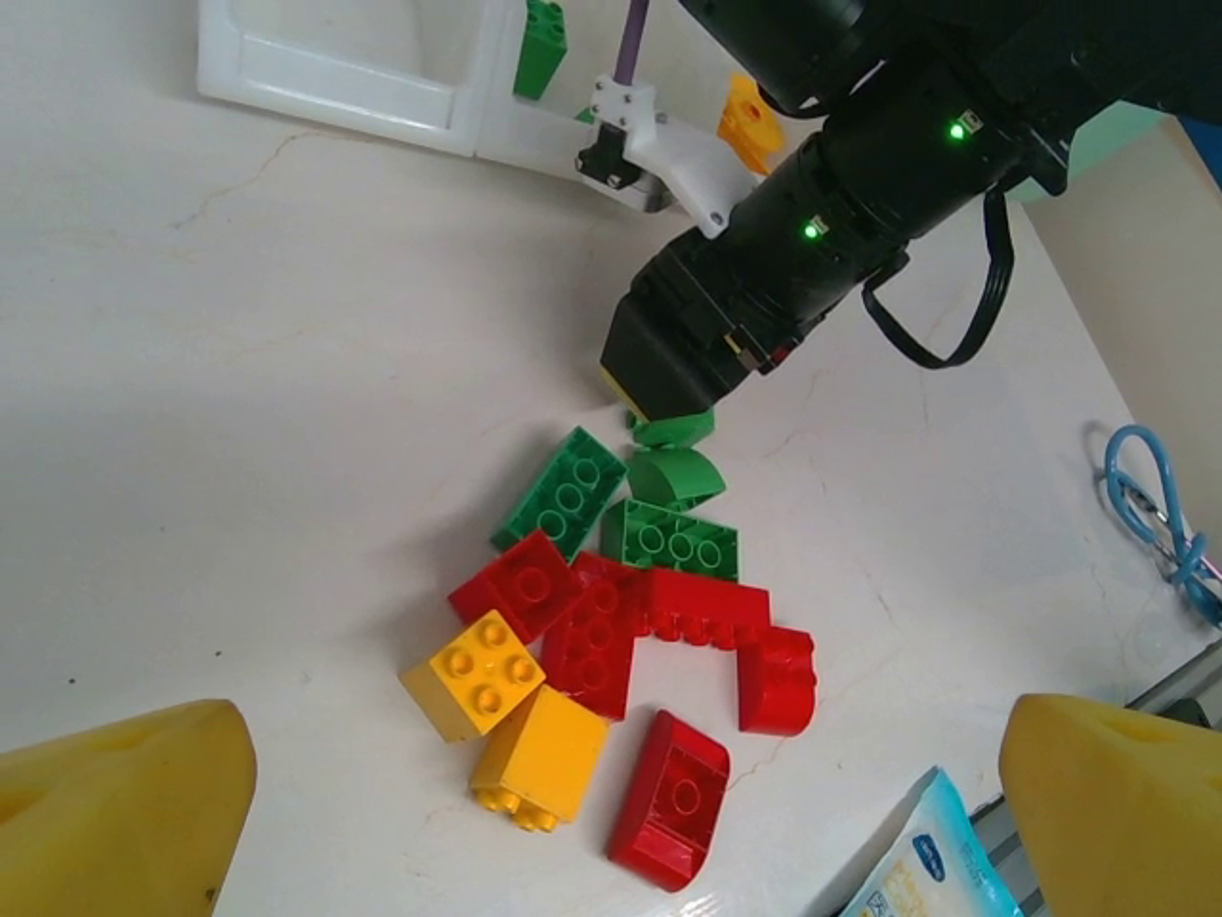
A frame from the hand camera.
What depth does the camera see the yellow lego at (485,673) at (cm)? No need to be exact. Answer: From the lens, the yellow lego at (485,673) is about 26 centimeters away.
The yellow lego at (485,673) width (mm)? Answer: The estimated width of the yellow lego at (485,673) is 31 millimeters.
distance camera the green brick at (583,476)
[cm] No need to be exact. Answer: In camera coordinates, the green brick at (583,476) has a depth of 33 centimeters.
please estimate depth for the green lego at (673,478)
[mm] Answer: Measured from the camera, the green lego at (673,478) is 344 millimeters away.
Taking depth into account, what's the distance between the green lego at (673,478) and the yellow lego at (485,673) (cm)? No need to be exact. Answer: The Euclidean distance from the green lego at (673,478) to the yellow lego at (485,673) measures 13 centimeters.
